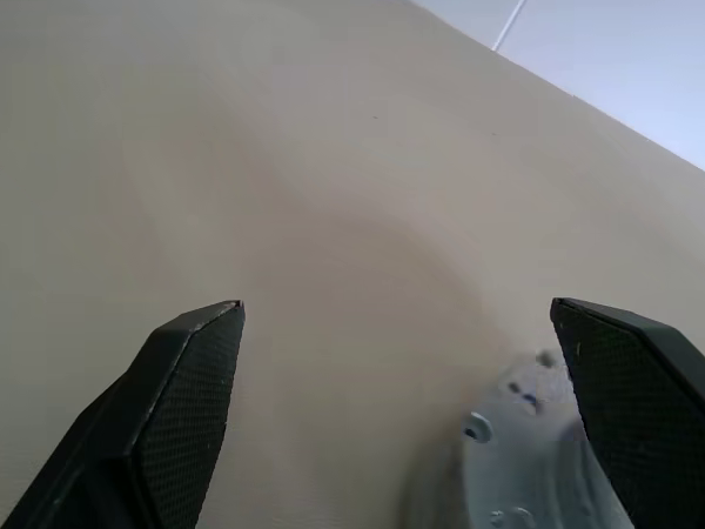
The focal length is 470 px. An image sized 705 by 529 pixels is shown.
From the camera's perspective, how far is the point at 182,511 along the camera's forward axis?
2.67 inches

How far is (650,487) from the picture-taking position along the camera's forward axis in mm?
68

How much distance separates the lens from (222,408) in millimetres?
88

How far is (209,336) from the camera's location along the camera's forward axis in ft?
0.270

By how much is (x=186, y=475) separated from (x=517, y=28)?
0.736m

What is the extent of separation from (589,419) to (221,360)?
0.071 metres

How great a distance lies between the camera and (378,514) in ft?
0.344

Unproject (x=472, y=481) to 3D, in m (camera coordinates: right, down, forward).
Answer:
(0.027, 0.048, 0.100)

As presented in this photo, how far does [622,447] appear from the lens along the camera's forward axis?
7.5 cm

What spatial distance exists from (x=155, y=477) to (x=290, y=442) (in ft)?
0.144

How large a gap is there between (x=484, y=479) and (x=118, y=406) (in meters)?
0.078

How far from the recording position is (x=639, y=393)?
72 mm

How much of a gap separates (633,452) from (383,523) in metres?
0.058

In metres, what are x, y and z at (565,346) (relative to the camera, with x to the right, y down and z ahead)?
(0.045, 0.017, 0.096)

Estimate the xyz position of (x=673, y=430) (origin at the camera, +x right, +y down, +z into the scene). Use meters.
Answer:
(0.046, 0.024, 0.064)

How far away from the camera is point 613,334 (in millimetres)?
78

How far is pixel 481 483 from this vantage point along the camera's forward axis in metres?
0.100
